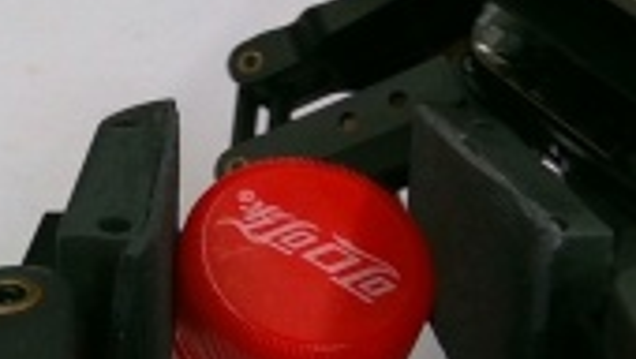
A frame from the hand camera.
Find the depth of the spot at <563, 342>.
8.2 centimetres

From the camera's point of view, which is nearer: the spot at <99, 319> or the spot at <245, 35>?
the spot at <99, 319>

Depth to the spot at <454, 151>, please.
9.7 centimetres

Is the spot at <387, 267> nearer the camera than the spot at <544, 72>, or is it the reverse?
the spot at <387, 267>

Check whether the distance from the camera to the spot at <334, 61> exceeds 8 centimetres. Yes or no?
yes

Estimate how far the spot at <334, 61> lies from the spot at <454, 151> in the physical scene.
7.2 centimetres

